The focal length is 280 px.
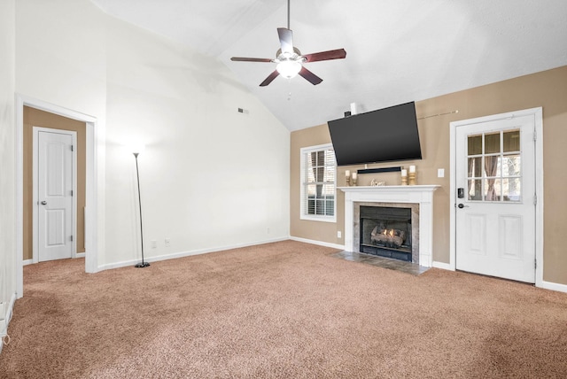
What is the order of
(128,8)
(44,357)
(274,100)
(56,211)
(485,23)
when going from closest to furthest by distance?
(44,357) → (485,23) → (128,8) → (56,211) → (274,100)

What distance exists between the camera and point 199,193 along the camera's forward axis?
194 inches

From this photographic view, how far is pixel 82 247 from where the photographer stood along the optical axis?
4.78m

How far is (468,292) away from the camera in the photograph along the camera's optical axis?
307 centimetres

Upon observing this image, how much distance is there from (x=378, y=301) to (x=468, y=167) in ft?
7.88

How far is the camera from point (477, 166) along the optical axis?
380 cm

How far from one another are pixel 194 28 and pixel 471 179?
458 cm

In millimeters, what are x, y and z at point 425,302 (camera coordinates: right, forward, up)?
(1431, 2795, -1137)

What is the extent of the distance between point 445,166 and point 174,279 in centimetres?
406

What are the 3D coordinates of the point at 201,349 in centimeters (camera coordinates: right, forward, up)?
(-57, 194, -112)

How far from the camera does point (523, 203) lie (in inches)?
134

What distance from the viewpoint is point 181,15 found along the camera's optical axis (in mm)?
3885

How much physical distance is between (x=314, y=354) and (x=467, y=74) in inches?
151

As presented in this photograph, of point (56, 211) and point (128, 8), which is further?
point (56, 211)

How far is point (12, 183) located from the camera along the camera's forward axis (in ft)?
8.79

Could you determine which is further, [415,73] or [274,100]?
[274,100]

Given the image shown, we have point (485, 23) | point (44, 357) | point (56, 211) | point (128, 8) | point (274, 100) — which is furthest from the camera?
point (274, 100)

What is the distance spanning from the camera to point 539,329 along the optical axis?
2.24 m

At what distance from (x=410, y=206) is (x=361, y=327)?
8.80 feet

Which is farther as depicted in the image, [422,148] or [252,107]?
[252,107]

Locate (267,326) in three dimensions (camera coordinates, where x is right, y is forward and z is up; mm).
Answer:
(-135, 2283, -1126)

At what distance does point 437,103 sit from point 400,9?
1.53 meters

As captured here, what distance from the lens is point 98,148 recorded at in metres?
3.81
